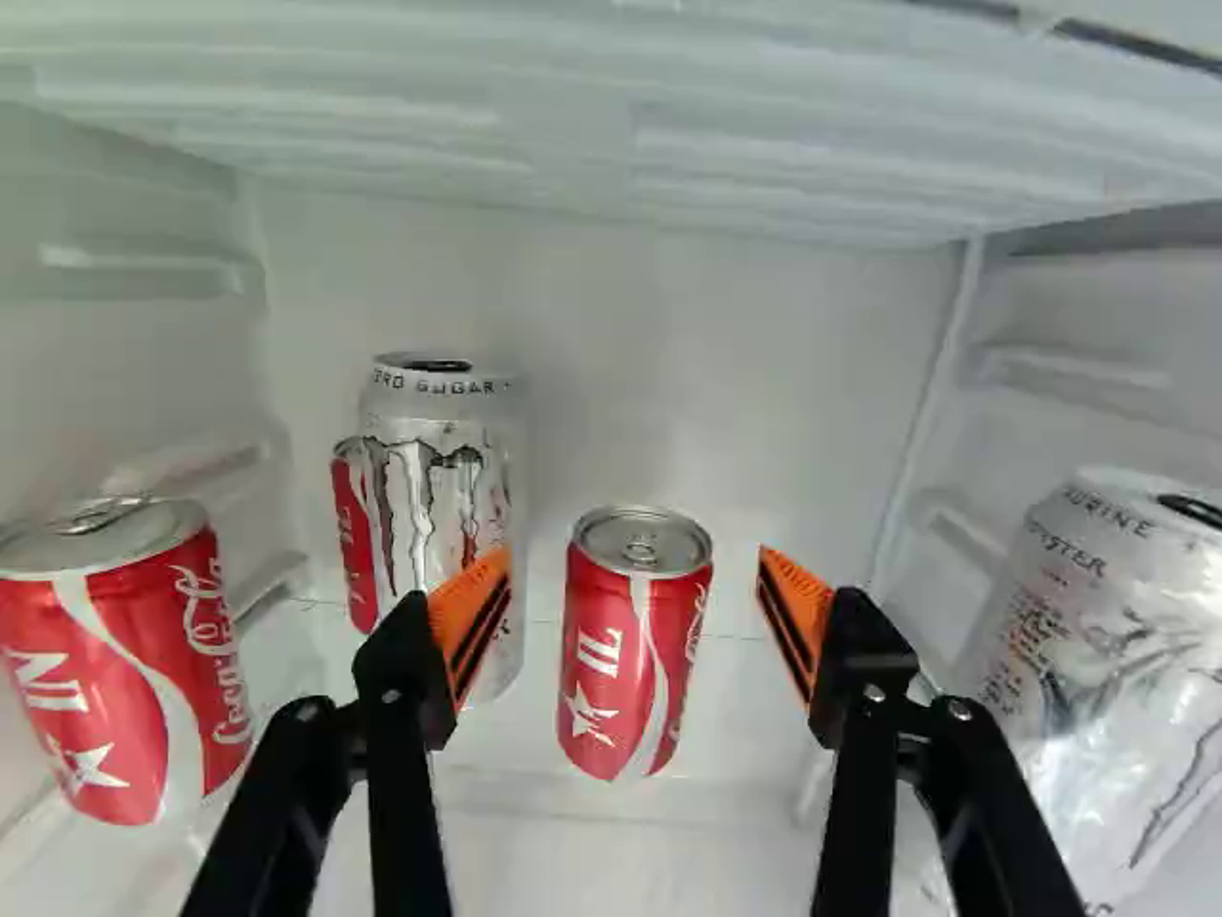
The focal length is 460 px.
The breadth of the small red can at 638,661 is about 5.1 centimetres.
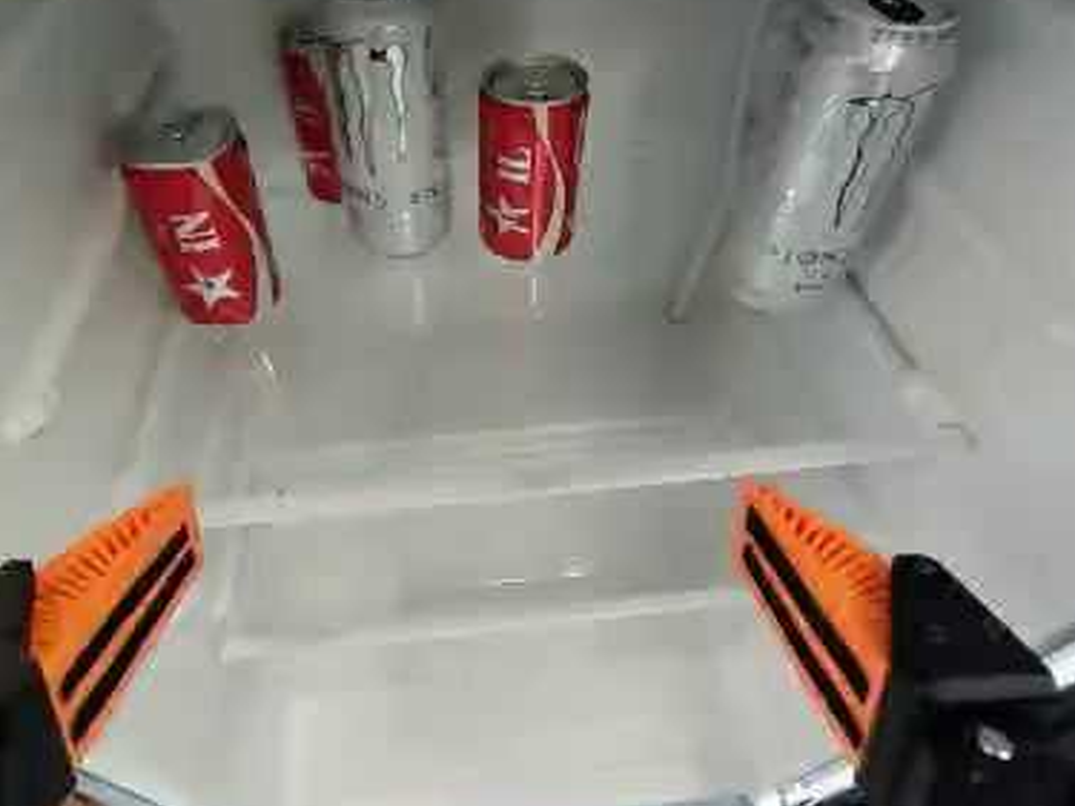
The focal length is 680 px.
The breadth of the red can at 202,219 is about 5.6 centimetres.
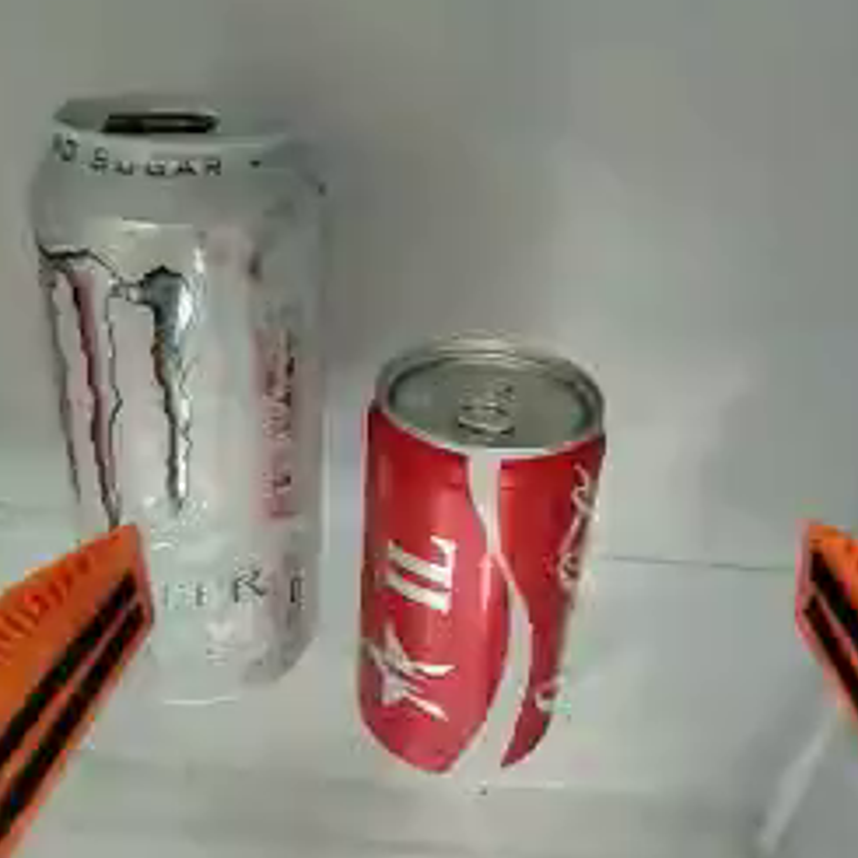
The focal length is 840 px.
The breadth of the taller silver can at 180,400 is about 5.9 centimetres.
